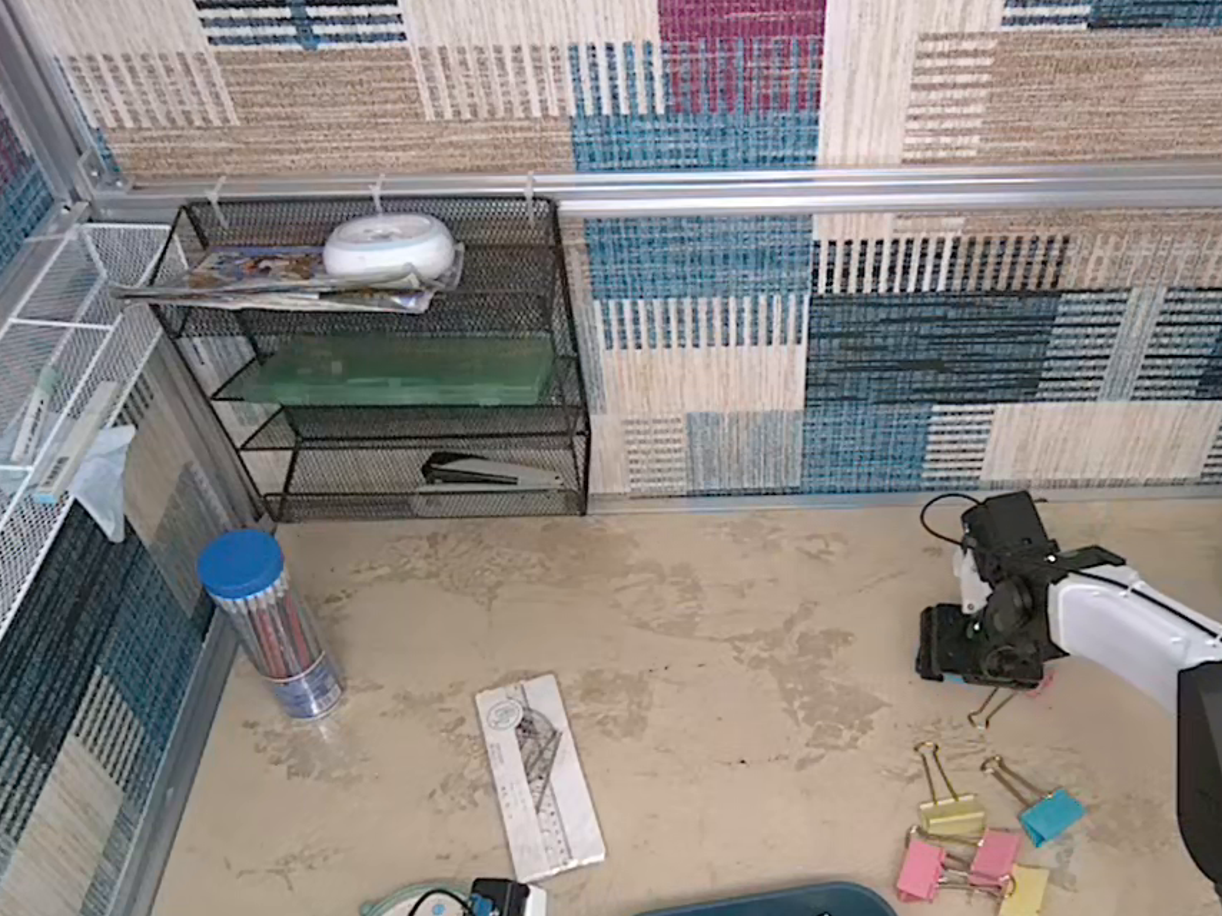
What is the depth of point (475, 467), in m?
1.108
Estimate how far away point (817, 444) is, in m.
1.216
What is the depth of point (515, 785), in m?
0.998
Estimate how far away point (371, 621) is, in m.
1.137
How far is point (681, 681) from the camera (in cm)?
108.4
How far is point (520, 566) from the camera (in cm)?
117.7
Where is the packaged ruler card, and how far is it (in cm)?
(553, 826), 97.2 cm
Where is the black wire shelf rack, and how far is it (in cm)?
(365, 355), 102.4 cm
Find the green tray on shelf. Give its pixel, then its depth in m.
(485, 367), 1.079 m
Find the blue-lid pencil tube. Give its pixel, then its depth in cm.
(246, 573), 91.5 cm
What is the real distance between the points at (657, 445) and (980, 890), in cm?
59.2
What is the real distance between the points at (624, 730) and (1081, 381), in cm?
60.7
